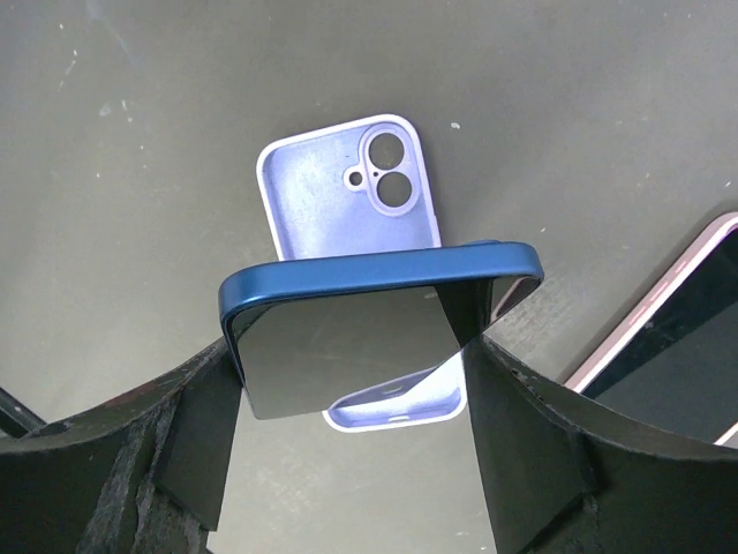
Query: Is the target, the empty lilac phone case near [334, 191], left or right of where the fingers are?
Result: Left
Query: depth of the blue phone near [346, 329]
Give it in m.
Result: 0.106 m
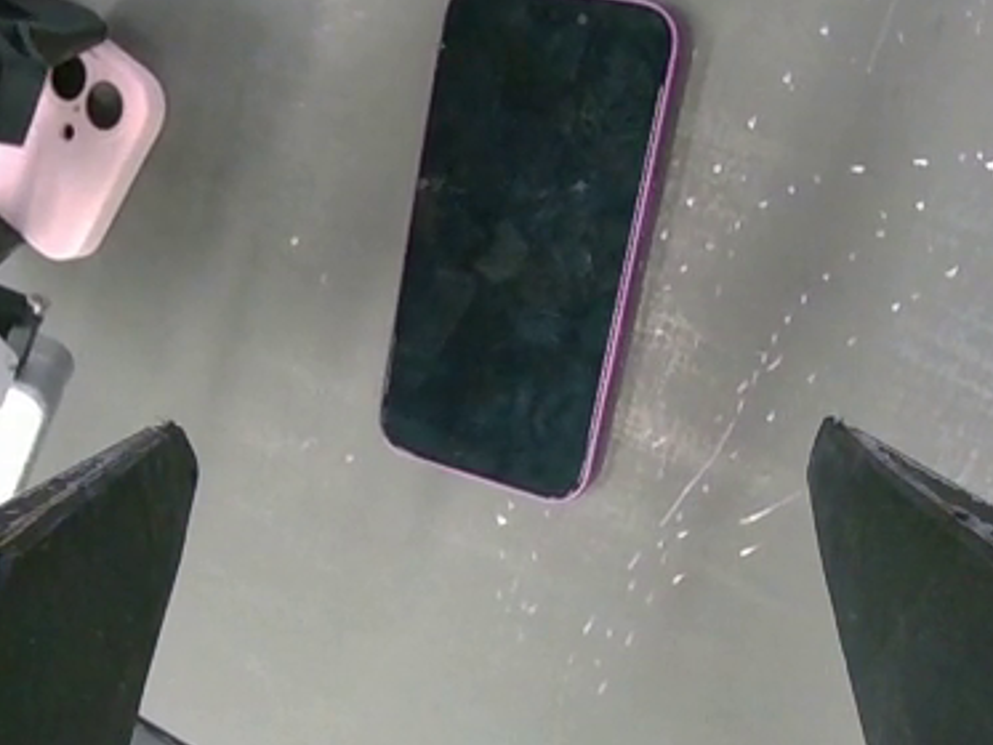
Query: Is the target, the held case near [73, 150], left or right of where the fingers are?
Result: Left
Query: depth of the phone near [531, 235]
Give it in m.
Result: 0.302 m
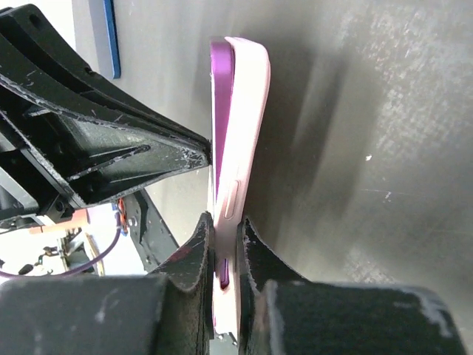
Query: depth of the phone case near [244, 133]
Give it in m.
Result: 0.104 m
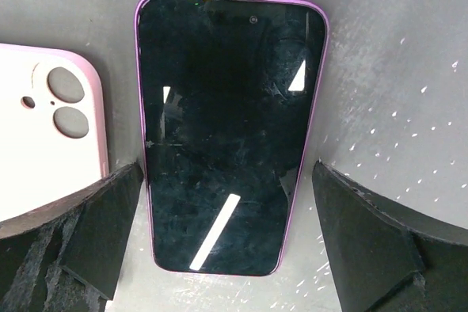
Query: depth of the phone near [231, 129]
Give it in m.
Result: 0.132 m
